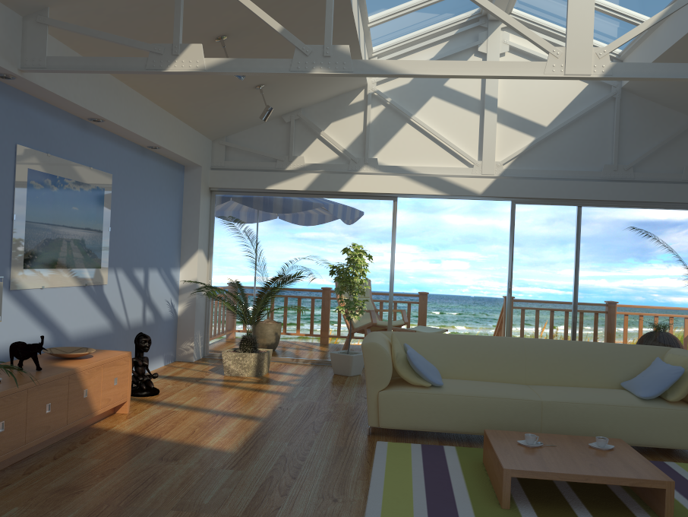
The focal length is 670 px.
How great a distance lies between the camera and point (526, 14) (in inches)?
294

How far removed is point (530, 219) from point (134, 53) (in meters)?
4.62

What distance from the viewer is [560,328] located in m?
7.54

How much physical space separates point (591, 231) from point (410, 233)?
22.5 ft

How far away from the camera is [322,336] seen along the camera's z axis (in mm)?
7831

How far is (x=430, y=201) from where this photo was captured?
1425 centimetres

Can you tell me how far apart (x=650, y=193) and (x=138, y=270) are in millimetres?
5450

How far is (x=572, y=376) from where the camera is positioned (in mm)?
5083

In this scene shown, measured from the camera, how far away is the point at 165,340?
7176 millimetres

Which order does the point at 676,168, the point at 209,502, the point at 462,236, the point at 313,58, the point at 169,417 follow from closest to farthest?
the point at 209,502 < the point at 313,58 < the point at 169,417 < the point at 676,168 < the point at 462,236

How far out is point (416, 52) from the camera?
25.4 ft

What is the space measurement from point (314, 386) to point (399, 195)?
250 cm

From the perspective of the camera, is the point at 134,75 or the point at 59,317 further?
the point at 134,75

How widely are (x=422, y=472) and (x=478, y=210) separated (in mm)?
10799

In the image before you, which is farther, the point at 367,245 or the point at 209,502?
the point at 367,245

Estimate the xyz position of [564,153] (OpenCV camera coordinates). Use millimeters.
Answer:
(2465, -1175, 7586)

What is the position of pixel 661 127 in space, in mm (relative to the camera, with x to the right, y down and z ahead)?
(3492, -1443, 7500)

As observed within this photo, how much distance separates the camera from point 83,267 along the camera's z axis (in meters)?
5.26

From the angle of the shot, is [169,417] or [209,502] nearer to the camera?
[209,502]

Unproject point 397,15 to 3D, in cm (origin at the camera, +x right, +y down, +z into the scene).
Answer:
(53, -242, 674)

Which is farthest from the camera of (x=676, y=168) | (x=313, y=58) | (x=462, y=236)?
(x=462, y=236)

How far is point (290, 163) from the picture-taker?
7.81 metres

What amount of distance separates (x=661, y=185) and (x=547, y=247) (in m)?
1.37
